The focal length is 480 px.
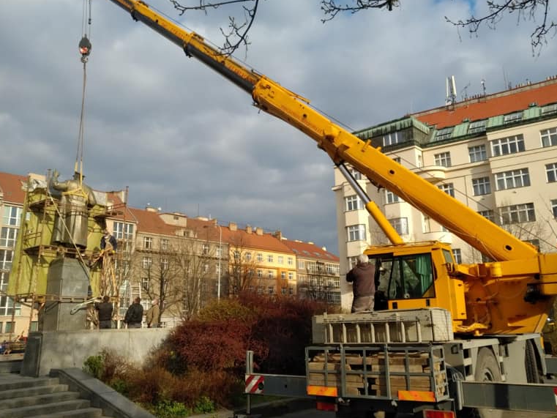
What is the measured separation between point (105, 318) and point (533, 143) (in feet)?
106

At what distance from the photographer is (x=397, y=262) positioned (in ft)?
31.9

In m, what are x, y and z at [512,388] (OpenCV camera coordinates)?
(3.27, 2.50, 6.56)

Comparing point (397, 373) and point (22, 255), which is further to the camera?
point (22, 255)

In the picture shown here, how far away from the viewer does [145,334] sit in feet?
42.4

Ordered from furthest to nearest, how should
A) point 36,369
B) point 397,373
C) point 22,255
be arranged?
point 22,255
point 36,369
point 397,373

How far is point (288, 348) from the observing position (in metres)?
12.9

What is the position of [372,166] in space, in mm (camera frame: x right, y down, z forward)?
(2320, -1050, 11673)

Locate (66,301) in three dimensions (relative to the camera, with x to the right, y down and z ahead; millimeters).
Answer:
(-5297, 2311, 12108)

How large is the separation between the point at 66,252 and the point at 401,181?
907 centimetres

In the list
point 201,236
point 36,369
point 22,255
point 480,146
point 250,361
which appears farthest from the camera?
point 201,236

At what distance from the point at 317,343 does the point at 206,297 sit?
140 ft

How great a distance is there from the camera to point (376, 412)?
8.27 meters

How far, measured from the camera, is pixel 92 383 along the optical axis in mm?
10055

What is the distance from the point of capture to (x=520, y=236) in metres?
23.2

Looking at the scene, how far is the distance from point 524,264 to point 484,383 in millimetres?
3776

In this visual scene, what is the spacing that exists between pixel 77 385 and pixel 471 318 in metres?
8.47

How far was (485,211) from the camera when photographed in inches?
1405

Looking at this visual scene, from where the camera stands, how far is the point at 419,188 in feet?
35.8

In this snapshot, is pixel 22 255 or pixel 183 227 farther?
pixel 183 227

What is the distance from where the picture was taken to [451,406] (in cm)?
689

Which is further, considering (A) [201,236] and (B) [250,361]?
(A) [201,236]

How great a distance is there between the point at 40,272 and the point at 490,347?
11.9 m
